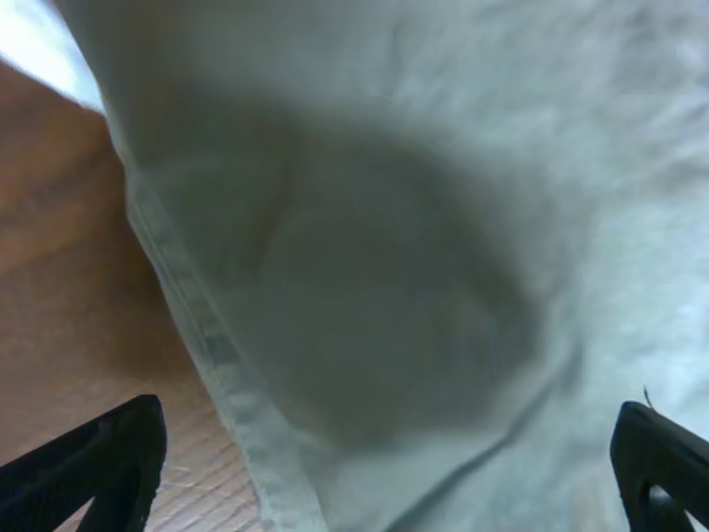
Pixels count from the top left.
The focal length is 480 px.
Q: Compute the depth difference, point (250, 306) minus point (118, 413). Report lengths in inches.
A: 2.2 inches
Q: Estimate depth: point (76, 365). Report lengths in inches.
A: 6.2 inches
Q: Estimate depth: point (265, 155). Report lengths in inches.
A: 5.9 inches
Q: How far apart are point (266, 285) and point (118, 413) in real space, point to point in inches?
A: 2.5 inches
Q: Please tell me the depth of point (223, 414) as seen from the camera. Report lengths in inches.
A: 5.8 inches
Q: Is point (133, 219) in excess of 2.4 inches from the lens? Yes or no?
A: yes
Q: Point (266, 285) — depth in inches?
A: 5.6 inches
Q: Distance, point (265, 155) to point (250, 306) in inches?
A: 1.8 inches
